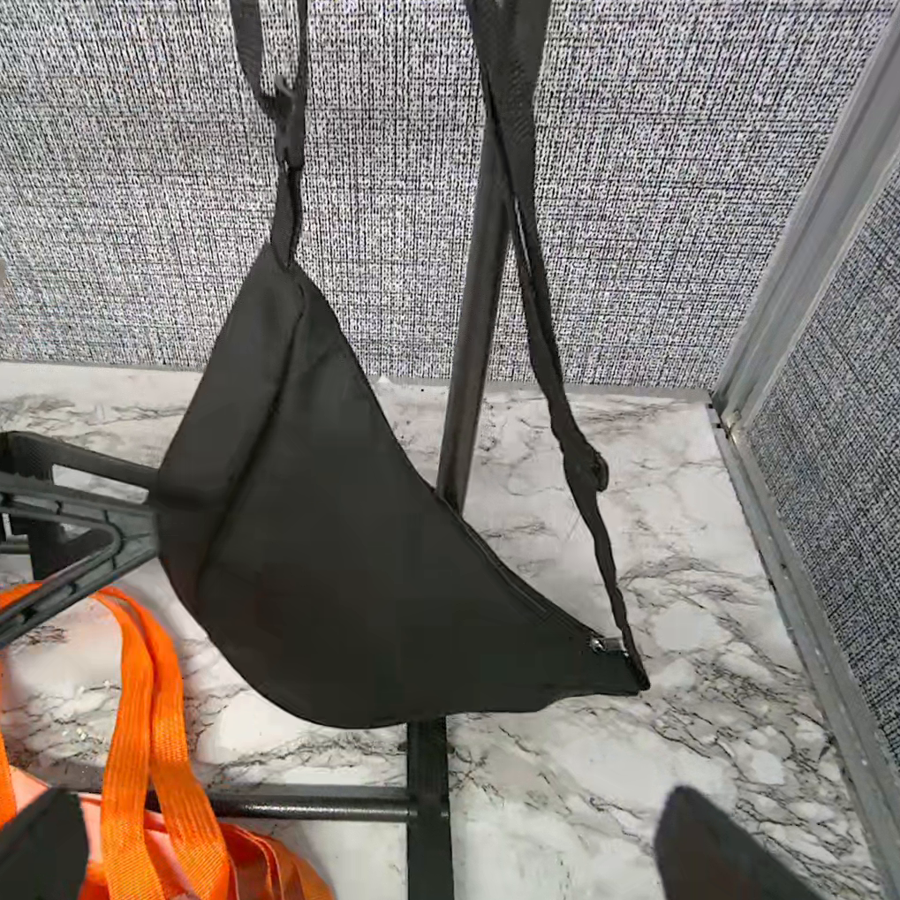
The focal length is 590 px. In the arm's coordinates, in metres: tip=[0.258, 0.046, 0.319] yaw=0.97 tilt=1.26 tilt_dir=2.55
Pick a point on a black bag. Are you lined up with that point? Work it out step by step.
Black bag: pixel (339, 581)
Where the gripper would land if lowered vertically: below the picture
Error right in the picture ≈ -0.020 m
Error up in the picture ≈ 0.133 m
Picture right, in the arm's axes = (cos(yaw), sin(yaw)) = (cos(0.97), sin(0.97)) = (0.565, 0.825)
Picture up, in the arm's axes = (-sin(yaw), cos(yaw)) = (-0.825, 0.565)
Move = error right × picture right + error up × picture up = -0.020 × (0.565, 0.825) + 0.133 × (-0.825, 0.565) = (-0.121, 0.059) m
New position = tip + move = (0.258, 0.046) + (-0.121, 0.059) = (0.137, 0.105) m
Length of the move = √((-0.121)² + 0.059²) = 0.135 m
Lined up (within 0.02 m)? 0.135 ≥ 0.02, so no
